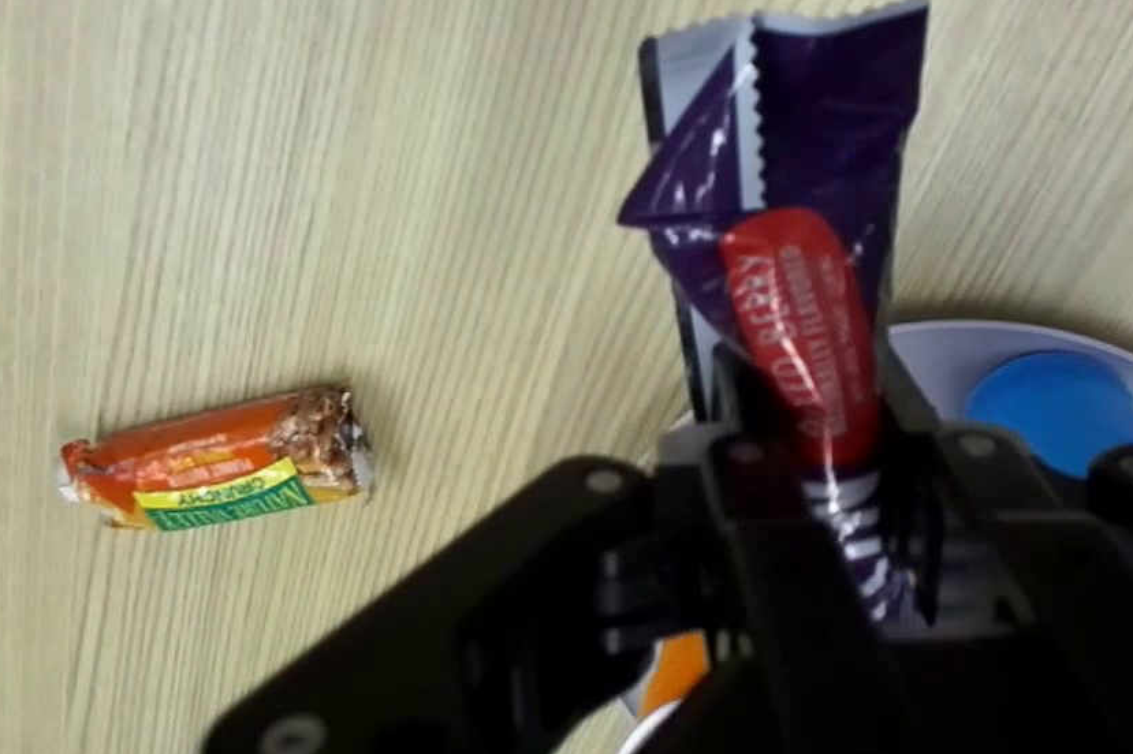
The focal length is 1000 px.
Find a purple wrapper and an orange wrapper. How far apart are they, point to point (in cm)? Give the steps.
Purple wrapper: at (786, 231), depth ~ 13.1 cm
Orange wrapper: at (212, 459), depth ~ 37.6 cm
Difference in the image plane ~ 18.7 cm
Depth difference = 37.6 - 13.1 = 24.5 cm
Straight-line distance = sqrt(difference in the image plane**2 + depth difference**2) = sqrt(18.7**2 + 24.5**2) = 30.8 cm
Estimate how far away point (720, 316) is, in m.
0.14
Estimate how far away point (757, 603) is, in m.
0.09
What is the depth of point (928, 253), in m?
0.34
